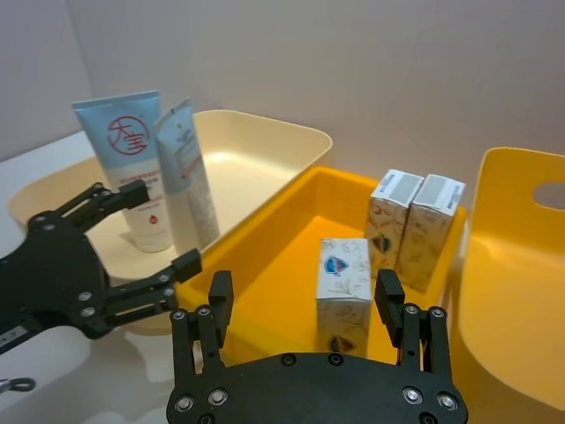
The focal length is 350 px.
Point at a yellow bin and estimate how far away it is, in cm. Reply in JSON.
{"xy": [271, 252], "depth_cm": 37.8}
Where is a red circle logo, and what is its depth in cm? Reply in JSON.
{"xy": [128, 132], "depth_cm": 34.1}
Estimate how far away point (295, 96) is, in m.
0.513
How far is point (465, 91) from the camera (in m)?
0.400
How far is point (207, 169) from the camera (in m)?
0.574
